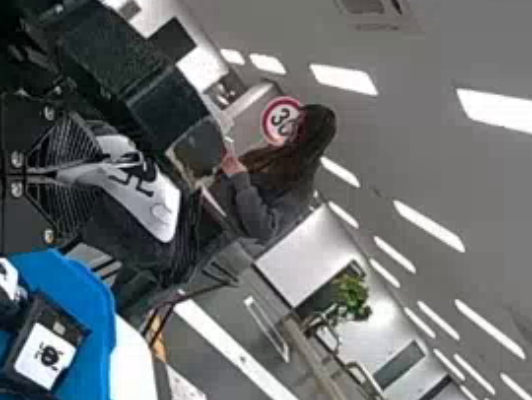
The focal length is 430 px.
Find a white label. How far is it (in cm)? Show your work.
Location: (46, 355)
Edges: (25, 346), (64, 368)
Size in pixels = √((64 - 25)² + (368 - 346)²) = 45 px
Physical size ≈ 4.9 cm
Distance from the camera = focal length · physical size / size in pixels = 430 · 4.9 / 45 = 46.8 cm
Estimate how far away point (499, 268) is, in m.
4.32
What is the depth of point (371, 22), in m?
3.31
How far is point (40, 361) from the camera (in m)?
0.44
